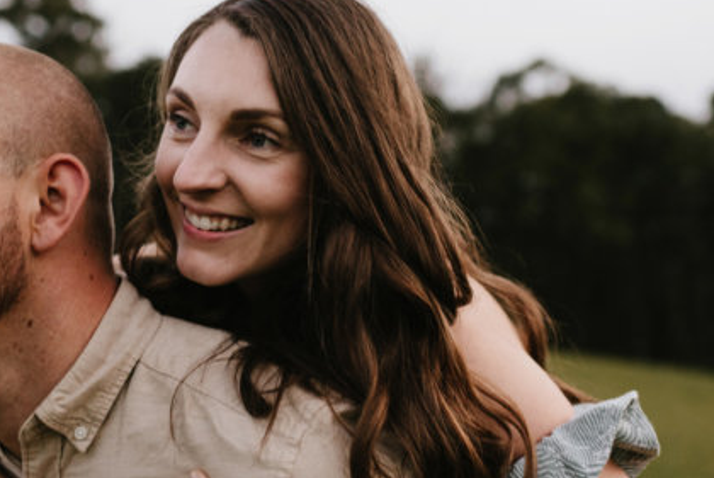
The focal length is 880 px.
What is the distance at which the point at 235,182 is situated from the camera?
263cm

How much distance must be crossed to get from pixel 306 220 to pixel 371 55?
554mm

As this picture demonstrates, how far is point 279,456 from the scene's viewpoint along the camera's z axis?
2.18 metres

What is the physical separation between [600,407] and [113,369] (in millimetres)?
1375

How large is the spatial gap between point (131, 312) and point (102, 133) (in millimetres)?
617

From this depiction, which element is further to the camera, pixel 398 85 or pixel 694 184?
pixel 694 184

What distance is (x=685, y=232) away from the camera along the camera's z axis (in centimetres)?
3915

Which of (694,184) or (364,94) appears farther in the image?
(694,184)

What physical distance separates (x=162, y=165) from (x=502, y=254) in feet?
110

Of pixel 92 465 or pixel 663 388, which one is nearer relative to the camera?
pixel 92 465

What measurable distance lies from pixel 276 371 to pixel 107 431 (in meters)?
0.48

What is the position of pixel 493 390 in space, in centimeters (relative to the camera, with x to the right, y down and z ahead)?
(39, 43, 259)

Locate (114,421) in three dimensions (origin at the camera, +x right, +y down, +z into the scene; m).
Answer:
(-0.65, 0.49, 2.33)

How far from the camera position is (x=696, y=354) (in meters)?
39.6

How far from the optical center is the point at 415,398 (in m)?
2.39

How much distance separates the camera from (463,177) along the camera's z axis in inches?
1406

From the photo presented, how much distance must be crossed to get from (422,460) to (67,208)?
1197 mm

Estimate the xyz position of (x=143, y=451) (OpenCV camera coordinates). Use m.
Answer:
(-0.57, 0.56, 2.31)

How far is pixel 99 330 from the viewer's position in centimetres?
239

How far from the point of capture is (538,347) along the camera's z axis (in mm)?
3633

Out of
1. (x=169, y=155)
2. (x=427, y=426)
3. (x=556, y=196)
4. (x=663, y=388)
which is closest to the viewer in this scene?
(x=427, y=426)

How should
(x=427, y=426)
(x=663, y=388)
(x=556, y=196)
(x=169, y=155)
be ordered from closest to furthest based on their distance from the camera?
(x=427, y=426) < (x=169, y=155) < (x=663, y=388) < (x=556, y=196)

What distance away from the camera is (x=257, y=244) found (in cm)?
273
